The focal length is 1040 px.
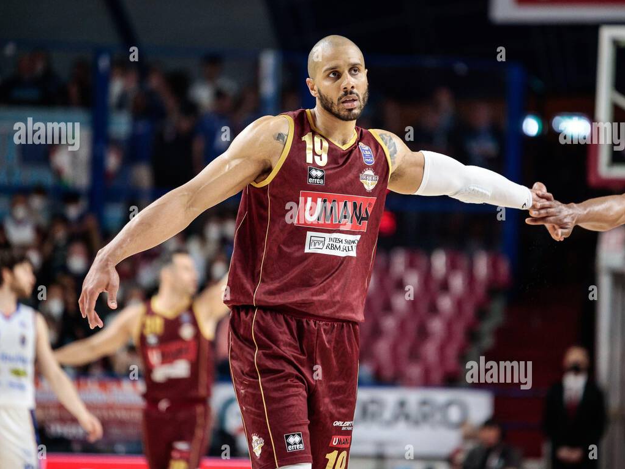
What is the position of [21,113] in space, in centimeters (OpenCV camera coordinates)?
(-417, -173, 1499)

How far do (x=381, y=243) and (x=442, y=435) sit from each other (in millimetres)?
3948

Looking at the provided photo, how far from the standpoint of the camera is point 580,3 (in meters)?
12.4

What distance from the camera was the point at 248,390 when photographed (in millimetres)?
4688

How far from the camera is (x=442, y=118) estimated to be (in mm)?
14284

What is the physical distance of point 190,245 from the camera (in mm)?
13164

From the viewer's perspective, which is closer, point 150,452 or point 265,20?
point 150,452

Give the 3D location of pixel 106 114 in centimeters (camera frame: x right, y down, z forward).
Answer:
(-275, -161, 1400)

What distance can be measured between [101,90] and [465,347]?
590 centimetres

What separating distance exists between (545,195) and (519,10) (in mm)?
7373

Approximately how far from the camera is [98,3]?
18.5 meters

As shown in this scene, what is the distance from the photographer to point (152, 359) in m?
8.56

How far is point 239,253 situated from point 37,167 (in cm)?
1055

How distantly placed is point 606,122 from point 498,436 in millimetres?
3388

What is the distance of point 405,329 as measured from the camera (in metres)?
13.7

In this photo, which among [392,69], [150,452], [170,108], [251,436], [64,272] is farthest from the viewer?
[392,69]

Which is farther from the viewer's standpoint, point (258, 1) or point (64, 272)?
point (258, 1)

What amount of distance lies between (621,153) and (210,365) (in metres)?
5.86

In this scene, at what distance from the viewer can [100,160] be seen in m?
13.9

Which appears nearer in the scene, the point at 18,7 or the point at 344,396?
the point at 344,396

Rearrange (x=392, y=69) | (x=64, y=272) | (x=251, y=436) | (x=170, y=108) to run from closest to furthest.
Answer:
(x=251, y=436) < (x=64, y=272) < (x=170, y=108) < (x=392, y=69)

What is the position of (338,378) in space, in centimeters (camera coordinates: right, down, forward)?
(12, 66, 483)

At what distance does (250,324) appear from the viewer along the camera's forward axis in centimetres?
476
